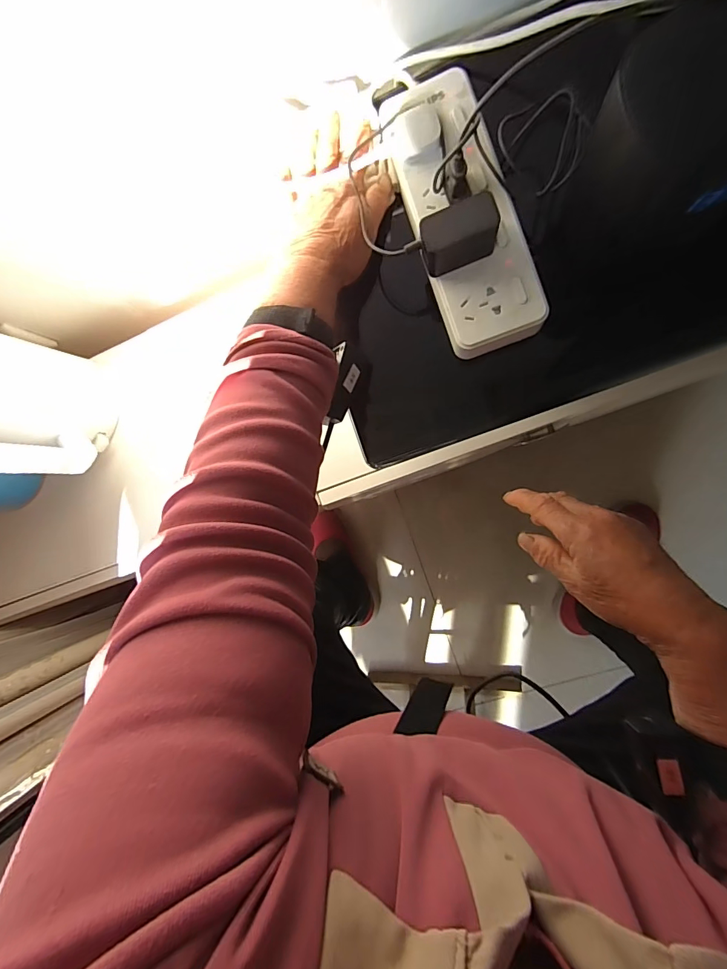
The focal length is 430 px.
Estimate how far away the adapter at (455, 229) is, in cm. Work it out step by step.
Opposite edges: (421, 249), (500, 218)
Physical size: about 6.6 cm
Apparent size = sqrt((500 - 421)^2 + (249 - 218)^2) = 85 px
Distance from the camera = focal length * physical size / apparent size = 430 * 6.6 / 85 = 33.4 cm
